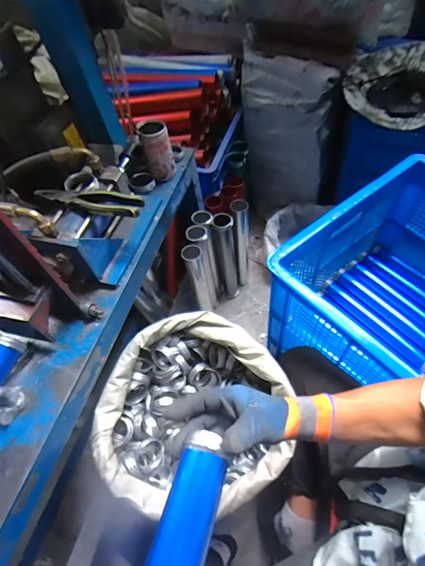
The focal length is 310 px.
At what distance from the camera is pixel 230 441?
0.937 ft

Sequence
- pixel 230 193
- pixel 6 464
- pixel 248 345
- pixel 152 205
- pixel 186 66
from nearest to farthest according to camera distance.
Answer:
pixel 6 464 < pixel 248 345 < pixel 152 205 < pixel 230 193 < pixel 186 66

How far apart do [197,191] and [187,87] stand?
298mm

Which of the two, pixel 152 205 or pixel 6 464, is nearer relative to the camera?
pixel 6 464

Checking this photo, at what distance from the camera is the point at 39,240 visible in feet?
1.814

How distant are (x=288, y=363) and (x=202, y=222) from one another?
1.633 ft

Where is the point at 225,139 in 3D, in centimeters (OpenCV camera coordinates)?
(5.3, -46.6, 111.1)

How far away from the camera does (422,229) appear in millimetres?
810

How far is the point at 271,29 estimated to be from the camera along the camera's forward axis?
0.971 m

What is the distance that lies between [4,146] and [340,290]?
85.7cm

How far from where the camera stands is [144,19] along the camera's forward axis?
4.263 ft

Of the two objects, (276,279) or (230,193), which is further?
(230,193)

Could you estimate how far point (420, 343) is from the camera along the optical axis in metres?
0.766

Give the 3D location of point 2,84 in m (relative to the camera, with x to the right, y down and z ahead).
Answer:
(-0.373, -0.353, 0.670)

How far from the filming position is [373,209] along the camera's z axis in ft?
2.577

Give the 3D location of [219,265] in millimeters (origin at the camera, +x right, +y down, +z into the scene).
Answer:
(29, -47, 1026)

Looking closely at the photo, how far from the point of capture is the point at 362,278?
0.894 meters

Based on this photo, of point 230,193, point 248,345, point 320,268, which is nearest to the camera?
point 248,345

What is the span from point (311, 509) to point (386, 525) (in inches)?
10.52

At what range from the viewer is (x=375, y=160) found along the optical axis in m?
0.975

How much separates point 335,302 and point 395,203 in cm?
29.9

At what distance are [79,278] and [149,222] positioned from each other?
19.4 cm

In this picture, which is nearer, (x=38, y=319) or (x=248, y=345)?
(x=38, y=319)
